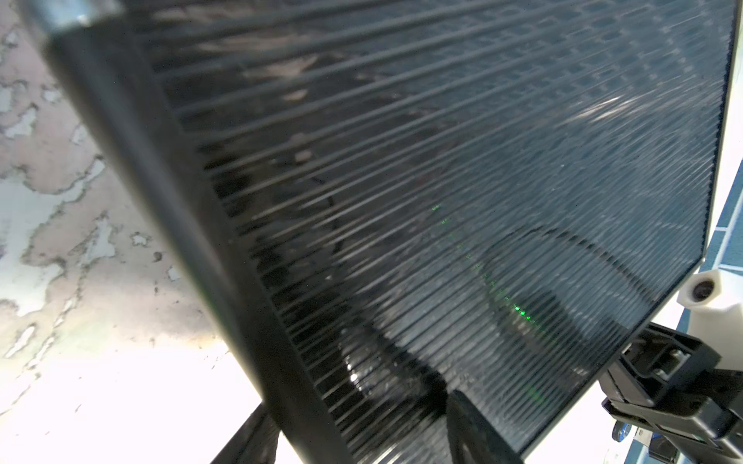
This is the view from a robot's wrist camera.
Aiming the tool tip at the ribbed lid at [442, 181] without moving forward requires 23 mm right and 67 mm up.
